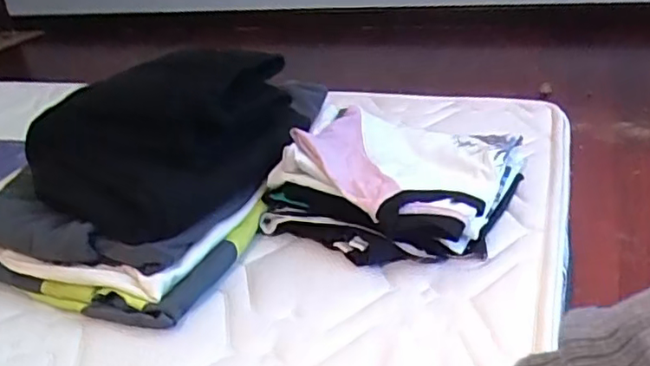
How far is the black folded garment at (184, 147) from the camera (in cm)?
69.4
